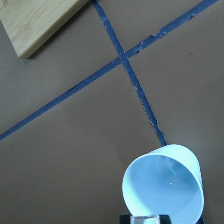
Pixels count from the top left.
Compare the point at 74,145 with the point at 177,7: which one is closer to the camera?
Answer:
The point at 177,7
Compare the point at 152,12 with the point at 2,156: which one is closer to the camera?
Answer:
The point at 152,12
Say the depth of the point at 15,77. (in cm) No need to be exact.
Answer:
Approx. 39 centimeters
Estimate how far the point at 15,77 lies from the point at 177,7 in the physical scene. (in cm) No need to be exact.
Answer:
Approx. 29 centimeters
